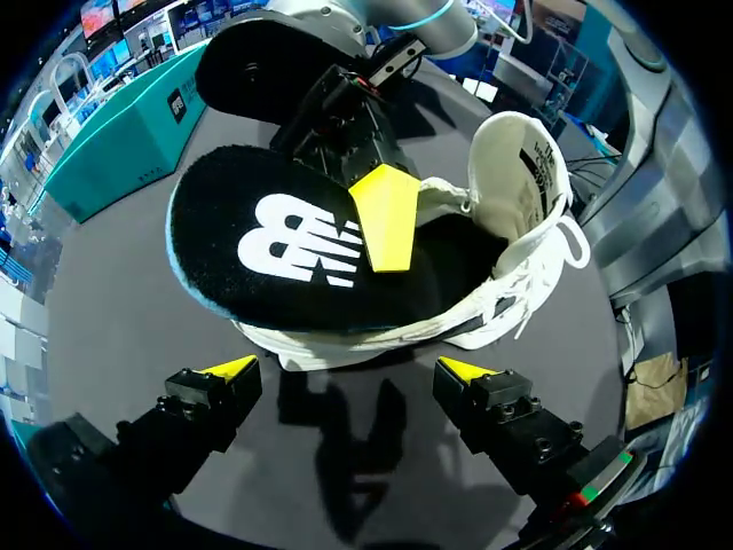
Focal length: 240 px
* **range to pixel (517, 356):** 189 millimeters
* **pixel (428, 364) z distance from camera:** 186 millimeters
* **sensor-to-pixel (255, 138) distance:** 291 millimeters
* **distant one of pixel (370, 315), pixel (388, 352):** Pixel (388, 352)
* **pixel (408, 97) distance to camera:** 363 millimeters
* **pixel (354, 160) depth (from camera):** 90 millimeters
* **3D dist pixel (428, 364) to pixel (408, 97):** 447 millimeters
